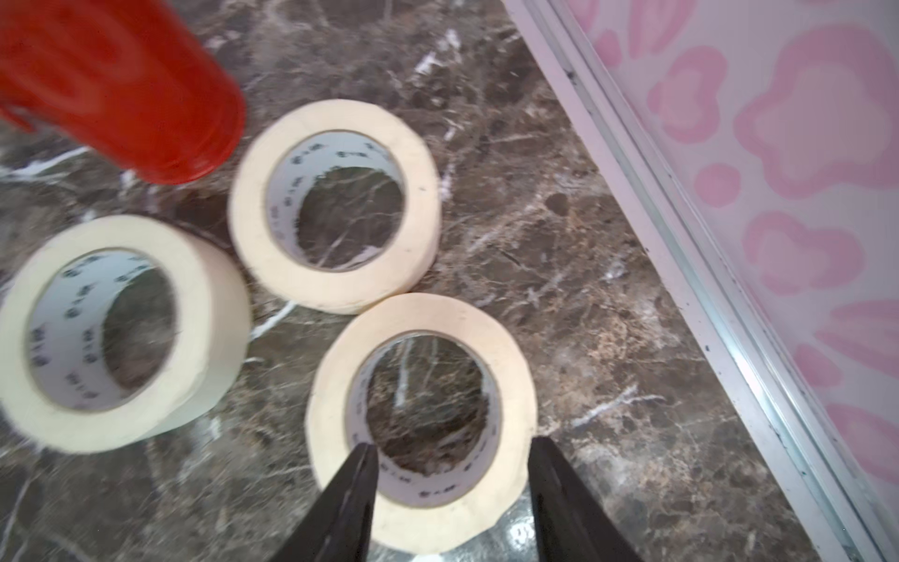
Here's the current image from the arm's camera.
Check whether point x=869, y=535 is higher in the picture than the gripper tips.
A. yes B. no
B. no
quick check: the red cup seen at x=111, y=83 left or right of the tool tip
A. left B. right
A. left
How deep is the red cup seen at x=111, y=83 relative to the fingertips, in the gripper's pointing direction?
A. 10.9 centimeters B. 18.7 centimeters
A. 10.9 centimeters
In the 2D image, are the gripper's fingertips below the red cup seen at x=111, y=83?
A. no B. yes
B. yes
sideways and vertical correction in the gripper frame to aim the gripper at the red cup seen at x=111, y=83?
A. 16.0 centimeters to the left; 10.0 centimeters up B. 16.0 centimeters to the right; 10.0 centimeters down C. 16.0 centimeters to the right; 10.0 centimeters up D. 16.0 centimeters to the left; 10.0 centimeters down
A. 16.0 centimeters to the left; 10.0 centimeters up
